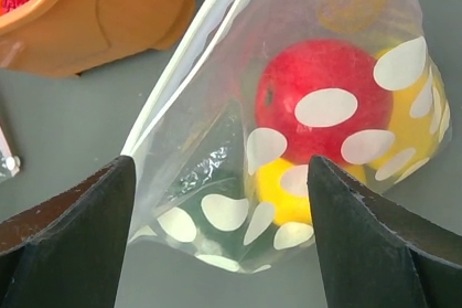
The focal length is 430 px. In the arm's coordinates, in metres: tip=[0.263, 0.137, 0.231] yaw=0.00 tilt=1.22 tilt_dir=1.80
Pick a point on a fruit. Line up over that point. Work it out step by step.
Fruit: at (314, 95)
Going straight down, the gripper lands at: (372, 200)
Gap right in the picture: about 0.016 m (as if seen from straight overhead; perspective puts the point's pixel left of the landing spot)
Gap up in the picture: about 0.037 m
Picture right, in the arm's axes = (cos(yaw), sin(yaw)) = (cos(0.00), sin(0.00)) = (1.000, 0.000)
Picture up, in the arm's axes = (-sin(yaw), cos(yaw)) = (0.000, 1.000)
Move = gap right * picture right + gap up * picture up = 0.016 * (1.000, 0.000) + 0.037 * (0.000, 1.000) = (0.016, 0.037) m
Goal = tip + move = (0.263, 0.137) + (0.016, 0.037) = (0.279, 0.174) m
Distance to move = sqrt(0.016^2 + 0.037^2) = 0.040 m
Lined up to begin with (within 0.02 m)? 0.040 >= 0.02, so no
